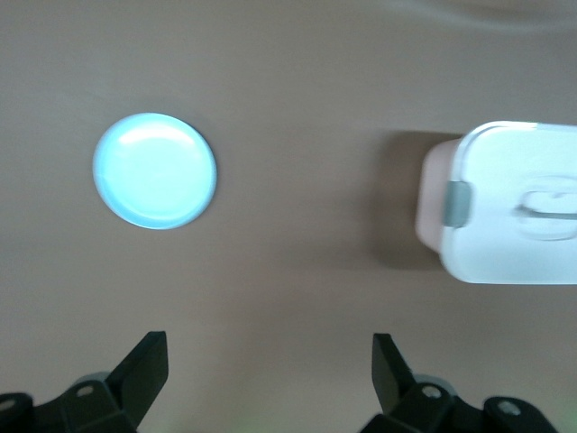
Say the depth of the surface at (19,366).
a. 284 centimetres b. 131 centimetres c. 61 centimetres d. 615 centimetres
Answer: c. 61 centimetres
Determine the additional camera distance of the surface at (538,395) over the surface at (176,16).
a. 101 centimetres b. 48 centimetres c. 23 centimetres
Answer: c. 23 centimetres
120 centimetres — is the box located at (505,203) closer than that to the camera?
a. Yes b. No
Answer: a. Yes
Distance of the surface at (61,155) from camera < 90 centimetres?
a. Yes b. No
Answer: a. Yes
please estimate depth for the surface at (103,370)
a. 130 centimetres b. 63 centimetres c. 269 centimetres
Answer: b. 63 centimetres
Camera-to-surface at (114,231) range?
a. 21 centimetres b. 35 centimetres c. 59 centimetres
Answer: c. 59 centimetres
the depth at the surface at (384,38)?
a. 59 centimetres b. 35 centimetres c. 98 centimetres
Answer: a. 59 centimetres
